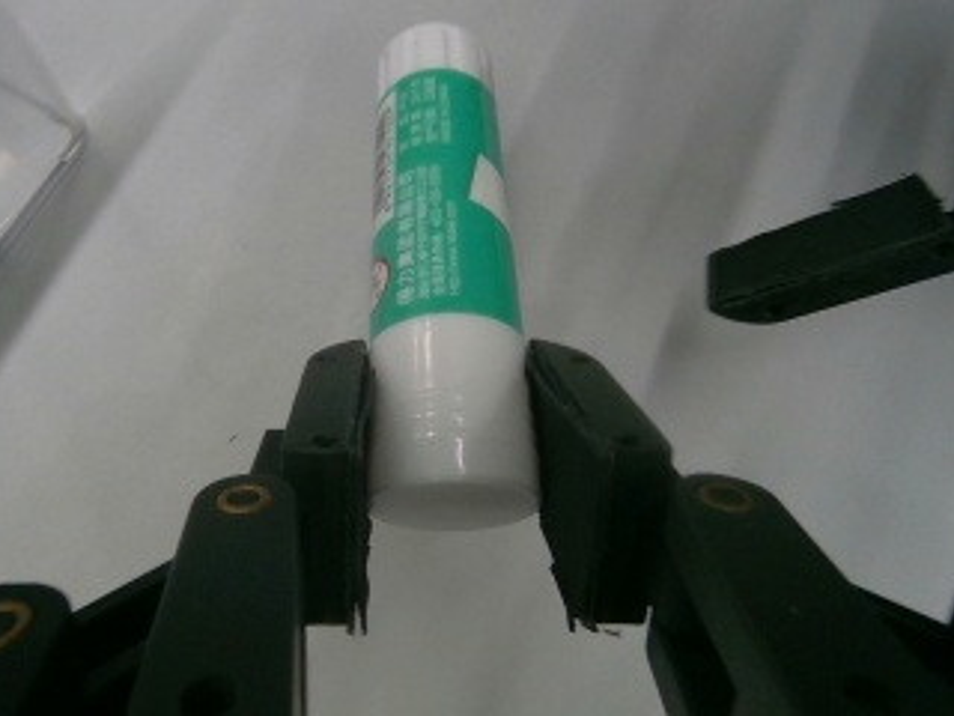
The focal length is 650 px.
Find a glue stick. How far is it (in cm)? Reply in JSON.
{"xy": [454, 448], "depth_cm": 8.0}
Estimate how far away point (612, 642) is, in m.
0.154
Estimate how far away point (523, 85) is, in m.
0.187
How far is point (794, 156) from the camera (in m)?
0.186
